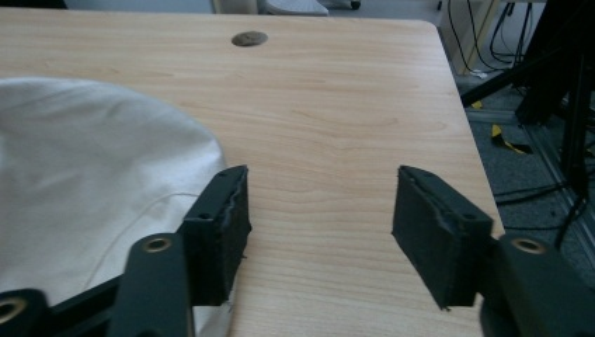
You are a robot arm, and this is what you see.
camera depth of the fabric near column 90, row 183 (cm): 17.2
